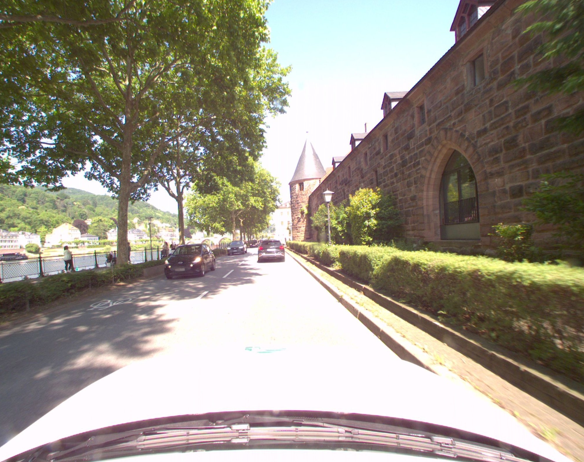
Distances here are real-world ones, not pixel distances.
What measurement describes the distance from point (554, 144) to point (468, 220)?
15.7ft

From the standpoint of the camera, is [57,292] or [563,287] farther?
[57,292]

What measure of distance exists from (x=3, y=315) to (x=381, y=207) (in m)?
17.9

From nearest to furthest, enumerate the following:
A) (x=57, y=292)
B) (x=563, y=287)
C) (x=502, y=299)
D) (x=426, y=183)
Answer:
(x=563, y=287) < (x=502, y=299) < (x=57, y=292) < (x=426, y=183)

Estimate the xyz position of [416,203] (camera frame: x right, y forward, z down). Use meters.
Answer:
(6.71, 16.35, -1.46)

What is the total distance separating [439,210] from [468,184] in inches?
83.3

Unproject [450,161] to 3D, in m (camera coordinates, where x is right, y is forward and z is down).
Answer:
(7.87, 15.22, -3.42)

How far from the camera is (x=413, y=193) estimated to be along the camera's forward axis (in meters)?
16.7

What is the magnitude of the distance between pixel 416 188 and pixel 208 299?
1337 centimetres

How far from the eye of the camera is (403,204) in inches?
699

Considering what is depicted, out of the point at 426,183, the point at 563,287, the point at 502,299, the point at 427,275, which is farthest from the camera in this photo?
the point at 426,183

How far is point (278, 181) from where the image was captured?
181 ft

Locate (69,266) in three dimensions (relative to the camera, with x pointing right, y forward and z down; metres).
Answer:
(-13.75, 16.12, 2.18)

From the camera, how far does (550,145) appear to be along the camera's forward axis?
900cm

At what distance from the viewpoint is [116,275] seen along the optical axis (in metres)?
10.4

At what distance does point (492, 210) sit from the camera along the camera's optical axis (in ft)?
36.7

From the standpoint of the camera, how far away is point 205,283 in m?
10.1

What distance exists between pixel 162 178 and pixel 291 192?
28975 millimetres

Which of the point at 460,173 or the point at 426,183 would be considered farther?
the point at 426,183

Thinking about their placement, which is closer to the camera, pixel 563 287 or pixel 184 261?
pixel 563 287

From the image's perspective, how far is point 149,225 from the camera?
21.9m

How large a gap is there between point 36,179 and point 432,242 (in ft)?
79.7

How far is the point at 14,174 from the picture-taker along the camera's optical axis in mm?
16039
